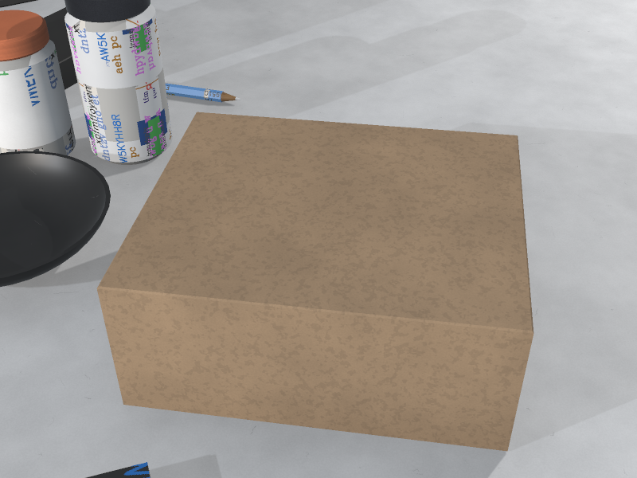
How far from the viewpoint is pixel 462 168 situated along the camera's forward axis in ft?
1.471

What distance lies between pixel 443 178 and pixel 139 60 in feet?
0.795

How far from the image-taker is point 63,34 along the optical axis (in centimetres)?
73.4

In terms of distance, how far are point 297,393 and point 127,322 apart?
89 mm

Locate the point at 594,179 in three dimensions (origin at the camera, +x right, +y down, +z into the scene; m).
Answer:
(0.202, -0.043, 0.587)

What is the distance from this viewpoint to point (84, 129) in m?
0.648

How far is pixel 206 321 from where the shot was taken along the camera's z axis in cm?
37.2

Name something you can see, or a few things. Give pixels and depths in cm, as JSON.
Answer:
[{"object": "pencil", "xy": [198, 93], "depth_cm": 68.3}]

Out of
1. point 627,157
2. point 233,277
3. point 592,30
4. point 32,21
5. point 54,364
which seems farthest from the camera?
point 592,30

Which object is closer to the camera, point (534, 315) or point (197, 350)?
point (197, 350)

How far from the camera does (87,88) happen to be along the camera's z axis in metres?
0.567

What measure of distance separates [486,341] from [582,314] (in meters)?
0.146

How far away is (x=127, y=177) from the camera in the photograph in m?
0.592

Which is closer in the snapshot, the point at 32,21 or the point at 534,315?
the point at 534,315

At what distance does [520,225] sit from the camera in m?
0.406

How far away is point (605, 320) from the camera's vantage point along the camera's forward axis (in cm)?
46.9

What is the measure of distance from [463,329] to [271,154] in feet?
0.548

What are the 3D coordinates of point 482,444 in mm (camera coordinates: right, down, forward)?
(81, 101, 395)
